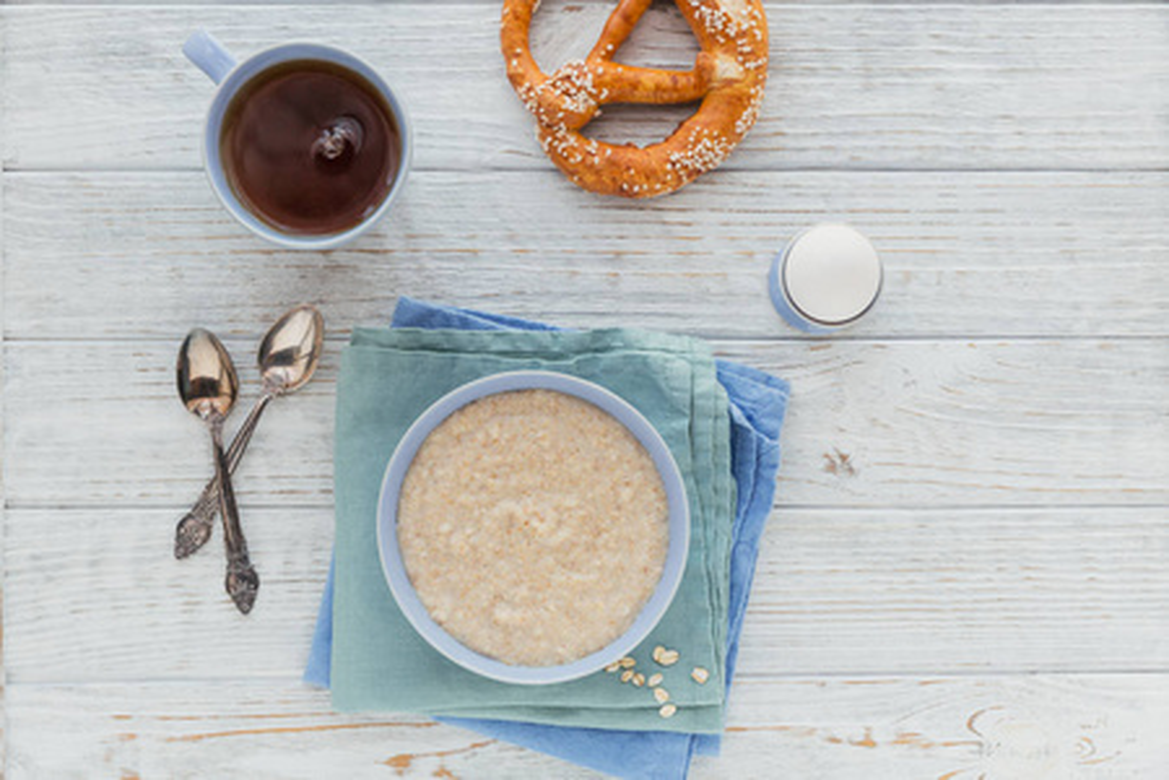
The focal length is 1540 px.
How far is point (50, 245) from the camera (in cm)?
77.7
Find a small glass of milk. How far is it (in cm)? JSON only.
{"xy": [824, 279], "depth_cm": 75.3}
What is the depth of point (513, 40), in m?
0.762
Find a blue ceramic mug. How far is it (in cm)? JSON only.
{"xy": [250, 71], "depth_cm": 70.2}
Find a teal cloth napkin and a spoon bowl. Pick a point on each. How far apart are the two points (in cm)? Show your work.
Teal cloth napkin: at (409, 393), depth ≈ 75.1 cm
Spoon bowl: at (206, 375), depth ≈ 76.3 cm
Gap across the image ≈ 10.2 cm
Depth gap = 76.3 - 75.1 = 1.2 cm
Straight-line distance = √(gap across the image² + depth gap²) = √(10.2² + 1.2²) = 10.3 cm
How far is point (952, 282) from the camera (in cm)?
79.0
